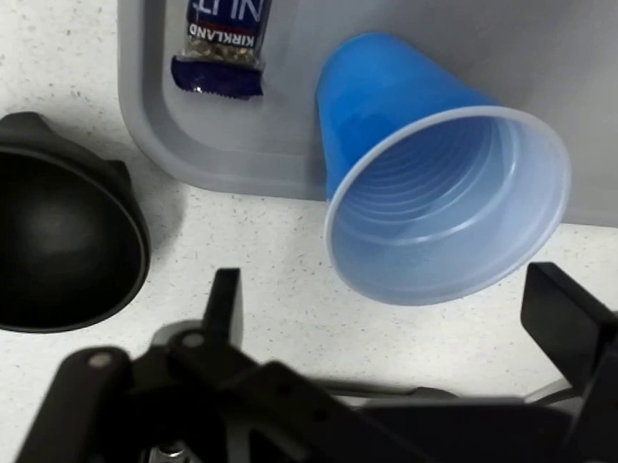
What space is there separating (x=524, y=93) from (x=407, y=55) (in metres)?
0.10

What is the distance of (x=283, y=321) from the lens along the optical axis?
0.41m

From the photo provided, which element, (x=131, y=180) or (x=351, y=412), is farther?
(x=131, y=180)

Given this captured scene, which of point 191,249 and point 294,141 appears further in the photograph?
point 191,249

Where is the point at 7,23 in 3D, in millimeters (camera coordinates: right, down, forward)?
(-143, -99, 241)

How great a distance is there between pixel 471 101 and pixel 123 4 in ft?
0.52

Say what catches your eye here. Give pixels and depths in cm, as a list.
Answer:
- black bowl (14, 232): 29.5 cm
- blue plastic cup (394, 114): 18.1 cm

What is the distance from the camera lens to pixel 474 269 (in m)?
0.23

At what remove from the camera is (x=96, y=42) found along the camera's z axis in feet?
0.83

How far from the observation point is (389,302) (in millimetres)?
225

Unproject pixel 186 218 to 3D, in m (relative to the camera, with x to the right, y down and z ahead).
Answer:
(-0.078, -0.008, 0.330)

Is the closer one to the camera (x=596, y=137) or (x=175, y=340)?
(x=175, y=340)

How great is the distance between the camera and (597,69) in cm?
30.1

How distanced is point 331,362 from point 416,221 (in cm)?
22.7

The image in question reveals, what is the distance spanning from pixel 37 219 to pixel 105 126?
0.231 feet

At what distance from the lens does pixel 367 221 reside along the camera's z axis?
247 mm

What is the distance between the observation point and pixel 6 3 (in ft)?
0.78

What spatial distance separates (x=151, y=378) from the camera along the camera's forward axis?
10.8 cm
